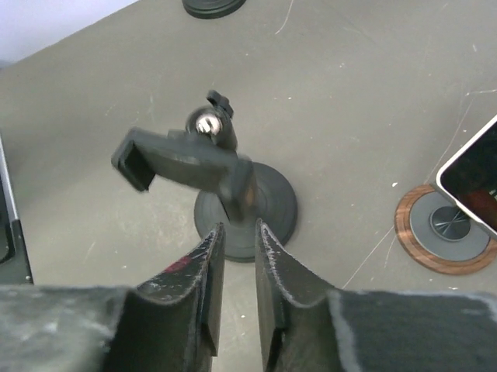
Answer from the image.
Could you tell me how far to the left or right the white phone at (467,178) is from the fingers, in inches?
From here, 6.7 in to the right.
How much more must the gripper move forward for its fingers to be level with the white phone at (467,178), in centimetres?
7.3 cm more.
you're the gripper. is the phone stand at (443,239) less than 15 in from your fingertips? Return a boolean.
True
